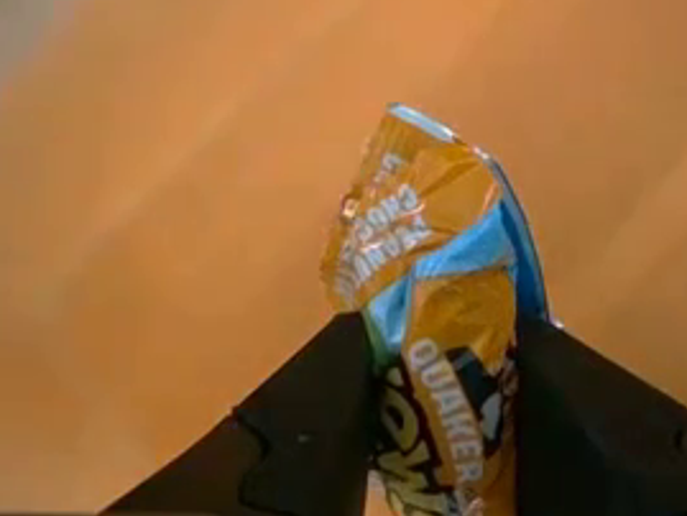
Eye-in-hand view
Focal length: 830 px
How far away does pixel (404, 167) sit from the point where this was shot? -> 10.4cm
Can you tell if pixel (547, 85) is more than 40cm away from the camera? Answer yes or no. -> no
I'm trying to tell which is farther from the camera, pixel (570, 509) or pixel (75, 389). -> pixel (75, 389)
what depth is pixel (338, 29) at -> 17.8cm
how far is it pixel (338, 29) to pixel (75, 389) -> 10.2cm
Measure how far pixel (570, 509) and pixel (381, 323) are from each other. -> 3.6cm
